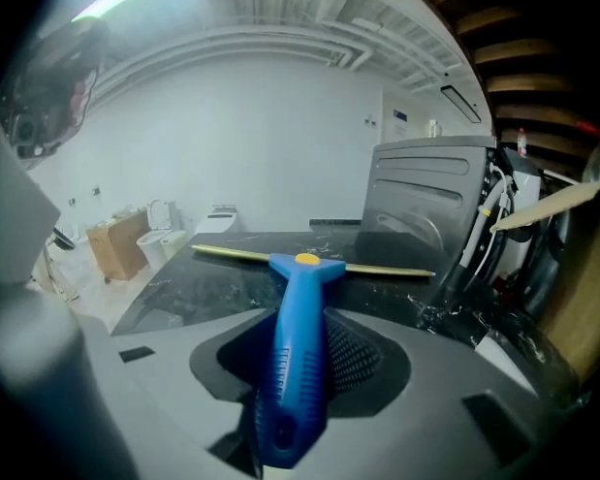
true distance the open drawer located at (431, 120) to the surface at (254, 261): open drawer not visible
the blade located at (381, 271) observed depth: 6.9 in
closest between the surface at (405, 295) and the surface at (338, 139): the surface at (405, 295)
